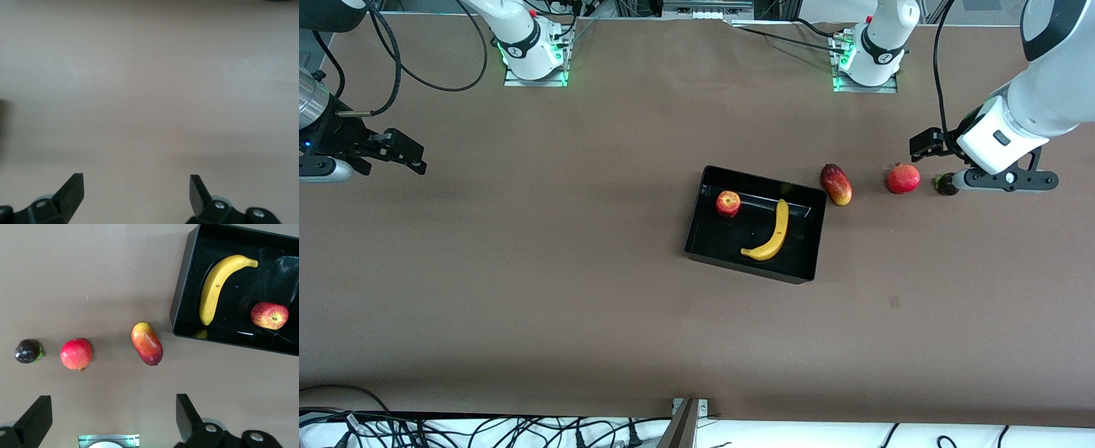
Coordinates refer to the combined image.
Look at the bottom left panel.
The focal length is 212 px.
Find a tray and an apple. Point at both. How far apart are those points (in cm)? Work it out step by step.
Tray: pixel (181, 295), depth ≈ 43.9 cm
Apple: pixel (268, 315), depth ≈ 48.9 cm
Gap across the image ≈ 21.9 cm
Depth gap = 48.9 - 43.9 = 5.0 cm
Total distance = sqrt(gap across the image^2 + depth gap^2) = sqrt(21.9^2 + 5.0^2) = 22.5 cm
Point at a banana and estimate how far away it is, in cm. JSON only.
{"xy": [218, 287], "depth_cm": 49.3}
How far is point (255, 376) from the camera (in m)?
0.610
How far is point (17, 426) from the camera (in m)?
0.114
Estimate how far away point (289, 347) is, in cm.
49.8
